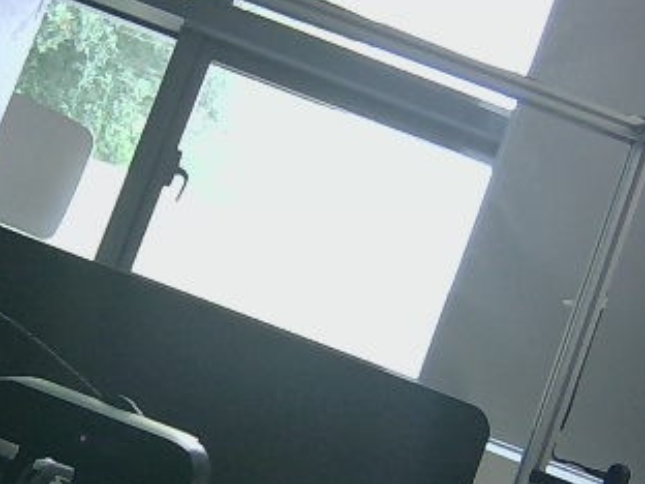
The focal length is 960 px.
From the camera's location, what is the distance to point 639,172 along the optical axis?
4.878 ft

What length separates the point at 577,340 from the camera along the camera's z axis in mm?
1441

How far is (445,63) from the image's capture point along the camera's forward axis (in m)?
1.472

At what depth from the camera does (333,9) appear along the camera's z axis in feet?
4.820
